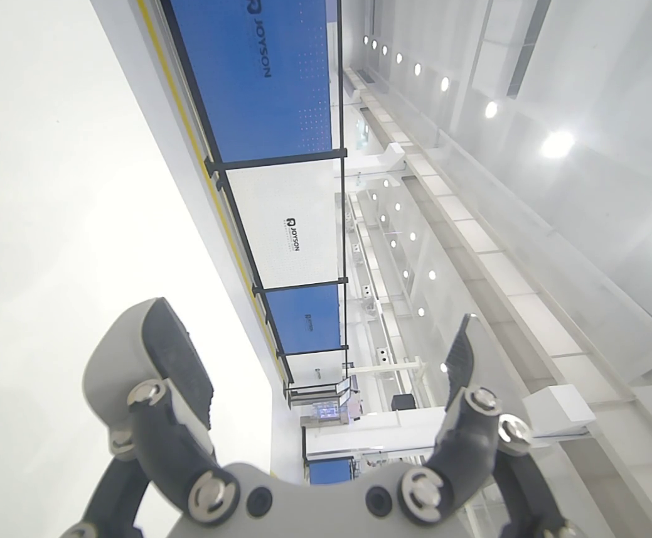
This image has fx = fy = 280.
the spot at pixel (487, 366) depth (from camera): 9.2 centimetres
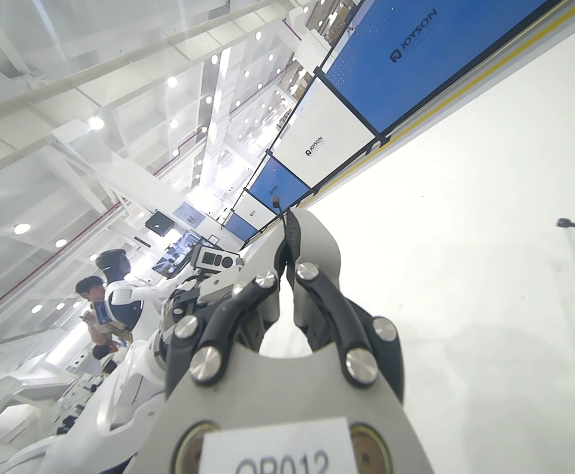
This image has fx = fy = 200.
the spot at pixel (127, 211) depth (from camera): 412.0 centimetres
